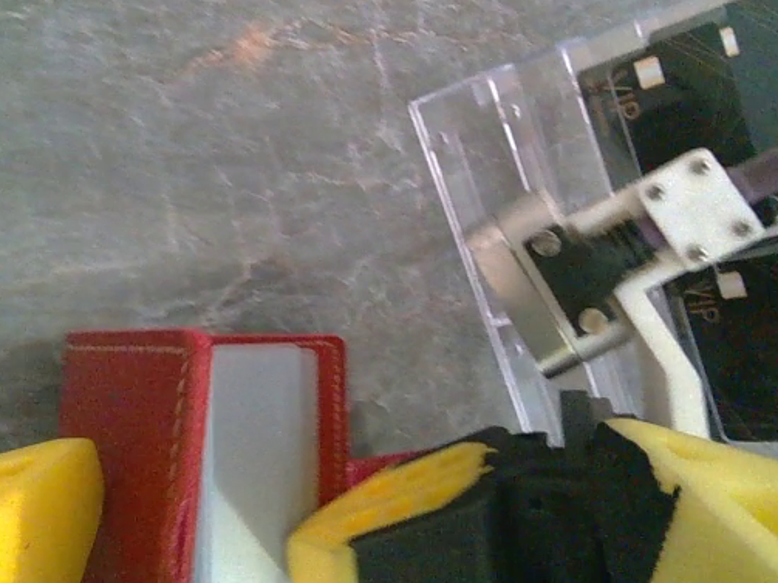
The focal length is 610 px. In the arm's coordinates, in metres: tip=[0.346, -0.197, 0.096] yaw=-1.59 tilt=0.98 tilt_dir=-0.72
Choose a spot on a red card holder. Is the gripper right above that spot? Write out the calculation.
Red card holder: pixel (146, 551)
Where the gripper would land: (118, 425)
Error right in the picture ≈ -0.017 m, ignoring height (the point only appears right of the landing spot because of the viewpoint)
Error up in the picture ≈ -0.017 m
Picture right, in the arm's axes = (cos(yaw), sin(yaw)) = (cos(-1.59), sin(-1.59)) = (-0.019, -1.000)
Picture up, in the arm's axes = (-sin(yaw), cos(yaw)) = (1.000, -0.019)
Move = error right × picture right + error up × picture up = -0.017 × (-0.019, -1.000) + (-0.017) × (1.000, -0.019) = (-0.017, 0.017) m
Target = tip + move = (0.346, -0.197) + (-0.017, 0.017) = (0.329, -0.180) m
Distance to move = √((-0.017)² + 0.017²) = 0.024 m
Lined up (within 0.02 m)? 0.024 ≥ 0.02, so no
